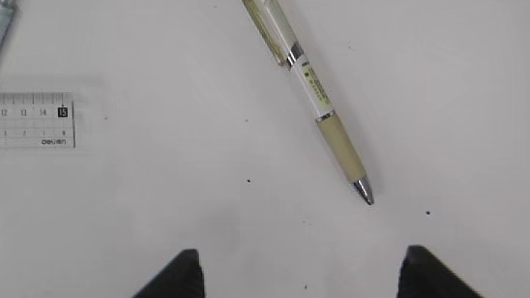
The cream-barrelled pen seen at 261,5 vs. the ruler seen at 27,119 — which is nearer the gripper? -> the cream-barrelled pen
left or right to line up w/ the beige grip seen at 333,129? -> right
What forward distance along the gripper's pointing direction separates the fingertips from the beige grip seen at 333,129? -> 13.5 centimetres
